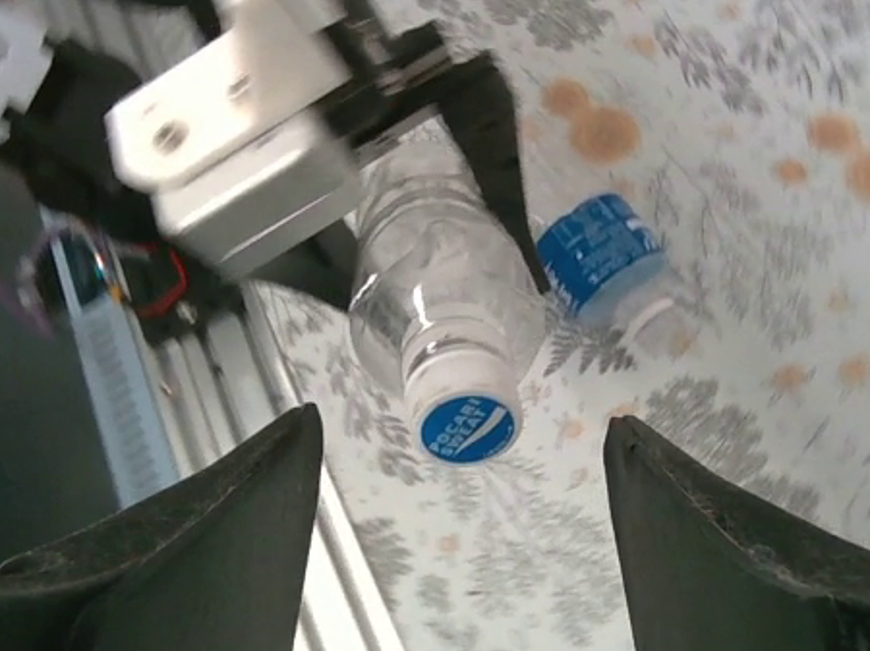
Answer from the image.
[request] With 10 cm more along my pointing direction, would I still be short of the blue label at (598, 242)? Reply YES or NO.
[reply] YES
[request] how far sideways is the blue label at (598, 242) from the tool tip
Answer in a sentence.
[reply] The sideways correction needed to align the end effector with the blue label at (598, 242) is 6.9 cm to the right.
